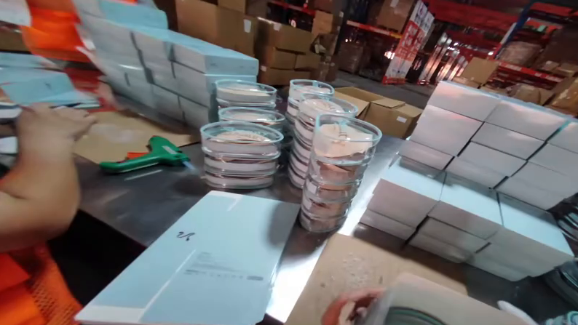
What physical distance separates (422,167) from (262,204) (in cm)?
41.4

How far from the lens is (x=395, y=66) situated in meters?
6.914

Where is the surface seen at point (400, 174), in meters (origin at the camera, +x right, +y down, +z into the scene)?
(0.256, 0.038, 0.499)

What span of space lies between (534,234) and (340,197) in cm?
40.8

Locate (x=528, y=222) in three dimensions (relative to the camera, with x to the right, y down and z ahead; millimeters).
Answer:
(490, 171, 351)

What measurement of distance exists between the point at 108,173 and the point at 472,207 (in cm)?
83.7

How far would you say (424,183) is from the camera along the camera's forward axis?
465 mm

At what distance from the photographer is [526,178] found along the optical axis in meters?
0.401

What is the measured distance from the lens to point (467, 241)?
411 mm

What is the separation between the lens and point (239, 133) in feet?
2.059

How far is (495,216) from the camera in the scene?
0.364m

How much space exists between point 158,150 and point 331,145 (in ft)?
1.829

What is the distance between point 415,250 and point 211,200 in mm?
509

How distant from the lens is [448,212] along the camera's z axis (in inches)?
15.94

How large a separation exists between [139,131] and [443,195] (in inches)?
35.61

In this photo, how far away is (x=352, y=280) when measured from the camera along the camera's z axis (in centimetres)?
43.3

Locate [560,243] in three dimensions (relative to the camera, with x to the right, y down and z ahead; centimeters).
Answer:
(51.6, 21.5, 30.4)

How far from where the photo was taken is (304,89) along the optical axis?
0.686 meters
